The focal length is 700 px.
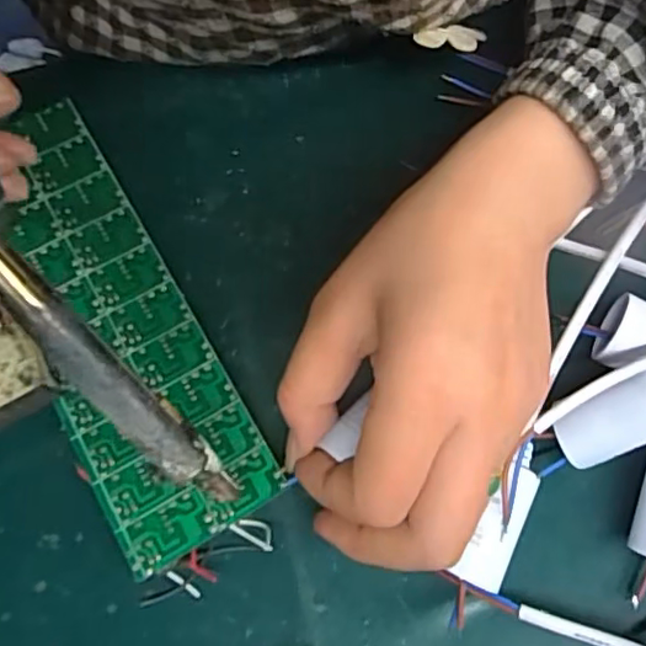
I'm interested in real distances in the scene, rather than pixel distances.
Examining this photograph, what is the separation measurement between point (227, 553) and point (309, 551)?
30mm

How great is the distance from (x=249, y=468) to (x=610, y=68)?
0.625ft

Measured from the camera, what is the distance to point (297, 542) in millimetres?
267

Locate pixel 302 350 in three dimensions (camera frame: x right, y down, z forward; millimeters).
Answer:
(-5, 8, 241)

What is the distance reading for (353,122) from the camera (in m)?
0.315

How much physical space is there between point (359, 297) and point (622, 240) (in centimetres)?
10.6

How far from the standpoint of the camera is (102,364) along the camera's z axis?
8.35 inches

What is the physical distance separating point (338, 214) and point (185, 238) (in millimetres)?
65

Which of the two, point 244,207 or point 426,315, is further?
point 244,207

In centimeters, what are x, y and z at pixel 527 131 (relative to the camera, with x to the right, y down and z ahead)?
(7.0, -6.5, 22.7)

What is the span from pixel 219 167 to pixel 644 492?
0.220 metres

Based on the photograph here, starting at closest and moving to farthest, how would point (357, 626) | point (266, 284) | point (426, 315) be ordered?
point (426, 315) < point (357, 626) < point (266, 284)

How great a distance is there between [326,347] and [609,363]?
0.352 ft

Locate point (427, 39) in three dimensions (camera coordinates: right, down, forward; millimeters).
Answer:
(44, -114, 275)

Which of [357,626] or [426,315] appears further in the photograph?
[357,626]

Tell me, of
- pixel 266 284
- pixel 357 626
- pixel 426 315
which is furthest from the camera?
pixel 266 284

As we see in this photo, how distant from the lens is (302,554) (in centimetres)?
26.5

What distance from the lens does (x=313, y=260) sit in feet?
0.984

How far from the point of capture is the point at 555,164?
0.234m

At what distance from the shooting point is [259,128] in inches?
12.66

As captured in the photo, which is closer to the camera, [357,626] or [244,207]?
[357,626]

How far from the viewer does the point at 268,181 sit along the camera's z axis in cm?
31.4

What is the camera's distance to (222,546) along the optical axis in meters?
0.268
